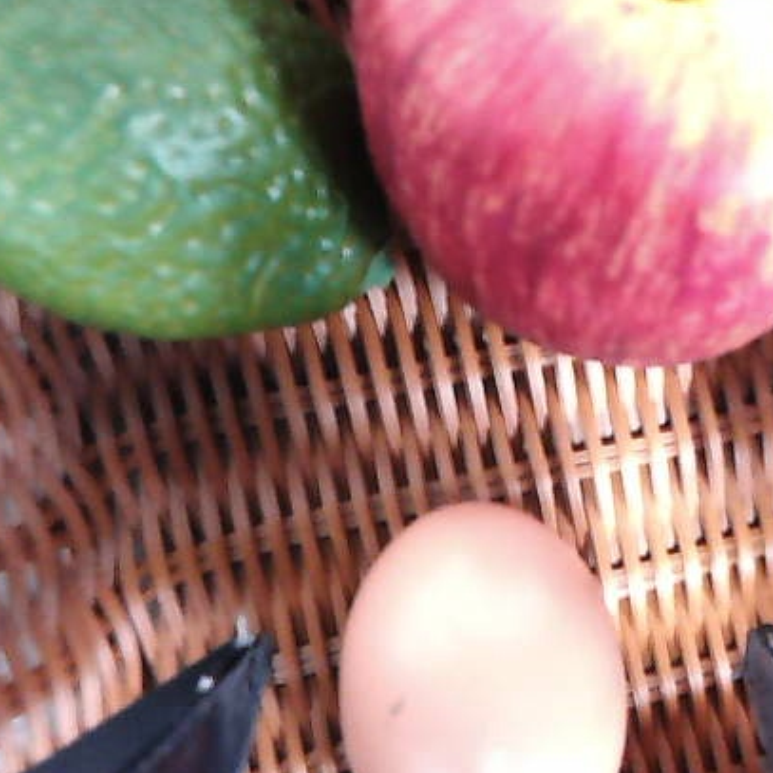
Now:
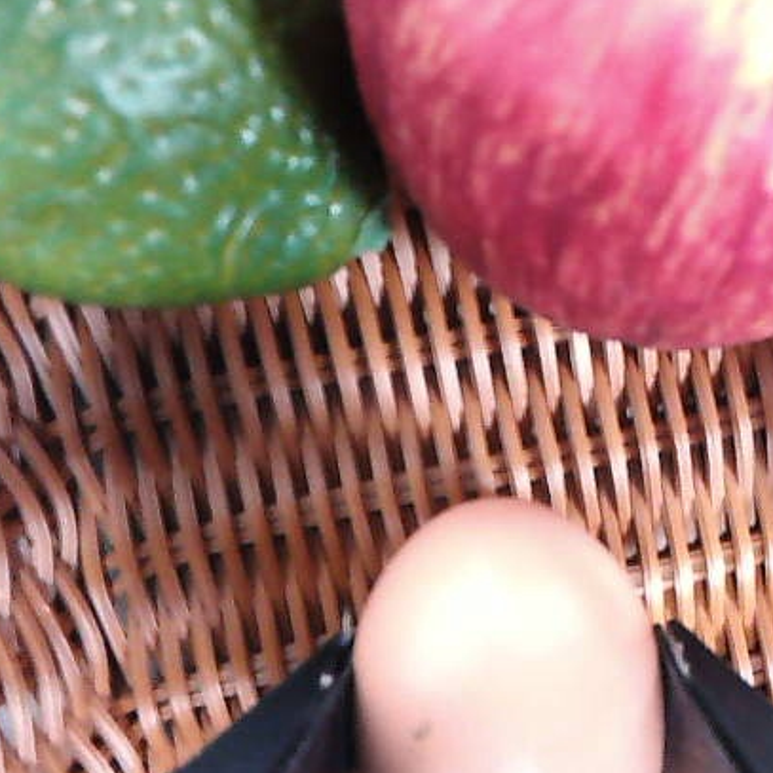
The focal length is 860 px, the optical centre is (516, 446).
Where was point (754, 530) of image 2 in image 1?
[727, 535]
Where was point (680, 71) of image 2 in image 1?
[627, 137]
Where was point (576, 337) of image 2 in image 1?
[560, 361]
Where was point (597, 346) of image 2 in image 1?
[579, 369]
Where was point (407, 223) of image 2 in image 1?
[408, 263]
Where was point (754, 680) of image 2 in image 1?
[735, 674]
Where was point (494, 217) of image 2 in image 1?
[483, 254]
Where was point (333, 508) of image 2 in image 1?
[343, 518]
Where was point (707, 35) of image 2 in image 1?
[647, 109]
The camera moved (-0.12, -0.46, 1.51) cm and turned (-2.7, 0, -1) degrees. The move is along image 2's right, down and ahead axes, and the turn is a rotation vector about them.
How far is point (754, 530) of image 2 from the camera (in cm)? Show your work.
Same point in image 1: (727, 535)
Lens distortion: small
With the camera's turn undone = (727, 535) rotated by (2.7, 0, 1) degrees = (725, 498)
Shift in y = 498 - 530 = -32 px
Pixels from centre = 498 - 446 = 52 px
Depth = (focal length * move down - pixels from centre * move ahead) / shift = (860 * (-0.46) - 52 * 1.51) / (-32) = (-395.6 - 78.52) / (-32) = -474.12 / (-32) = 14.8 cm
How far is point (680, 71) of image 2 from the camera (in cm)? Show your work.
Same point in image 1: (627, 137)
Lens distortion: small
With the camera's turn undone = (627, 137) rotated by (2.7, 0, 1) degrees = (635, 92)
Shift in x = 635 - 680 = -45 px
Pixels from centre = 635 - 516 = 119 px
Depth = (focal length * move right - pixels from centre * move ahead) / shift = (860 * (-0.12) - 119 * 1.51) / (-45) = (-103.2 - 179.69) / (-45) = -282.89 / (-45) = 6.3 cm
